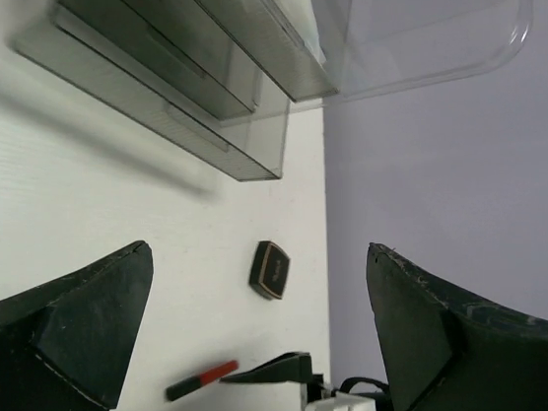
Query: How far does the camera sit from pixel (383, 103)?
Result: 746 mm
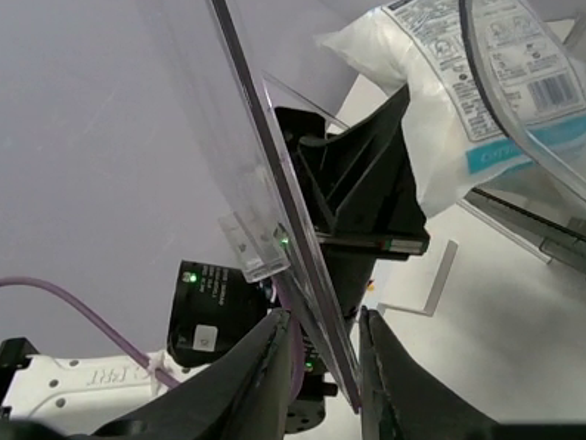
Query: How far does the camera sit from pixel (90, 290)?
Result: 954 mm
